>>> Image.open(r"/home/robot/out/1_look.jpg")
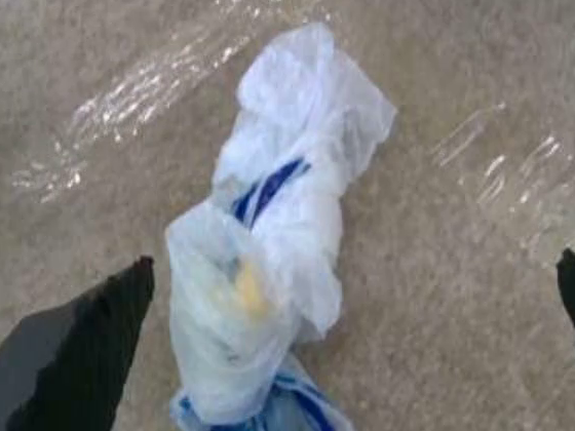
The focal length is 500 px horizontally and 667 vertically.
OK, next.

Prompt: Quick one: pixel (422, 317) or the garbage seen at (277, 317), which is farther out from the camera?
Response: pixel (422, 317)

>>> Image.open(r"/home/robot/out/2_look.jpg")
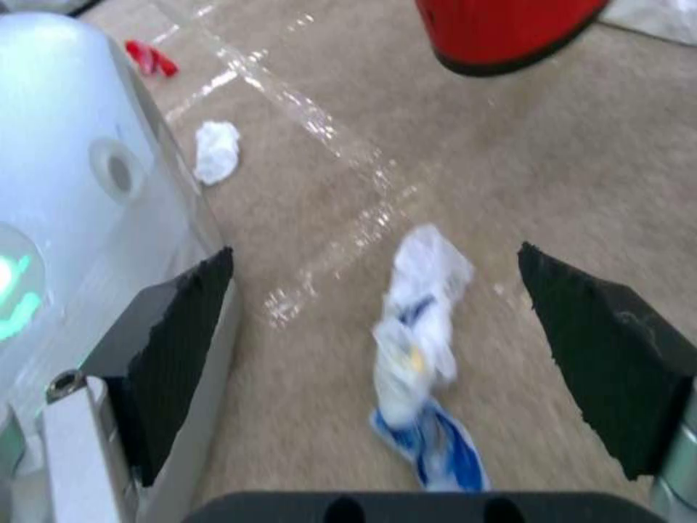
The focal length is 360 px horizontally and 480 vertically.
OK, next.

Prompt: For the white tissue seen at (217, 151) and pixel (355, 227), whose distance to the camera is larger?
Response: white tissue seen at (217, 151)

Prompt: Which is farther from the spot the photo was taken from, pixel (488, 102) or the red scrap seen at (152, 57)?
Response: red scrap seen at (152, 57)

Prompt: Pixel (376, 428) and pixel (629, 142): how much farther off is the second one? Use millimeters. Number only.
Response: 96

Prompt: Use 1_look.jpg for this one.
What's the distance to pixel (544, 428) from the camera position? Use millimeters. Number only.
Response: 169

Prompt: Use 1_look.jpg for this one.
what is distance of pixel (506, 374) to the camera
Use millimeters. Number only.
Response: 181

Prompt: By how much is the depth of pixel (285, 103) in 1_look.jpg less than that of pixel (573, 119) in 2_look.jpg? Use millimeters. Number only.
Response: 195

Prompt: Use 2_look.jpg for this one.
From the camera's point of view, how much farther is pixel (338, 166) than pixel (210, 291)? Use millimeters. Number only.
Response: 379

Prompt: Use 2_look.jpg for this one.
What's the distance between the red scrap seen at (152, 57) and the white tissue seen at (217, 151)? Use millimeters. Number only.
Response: 600

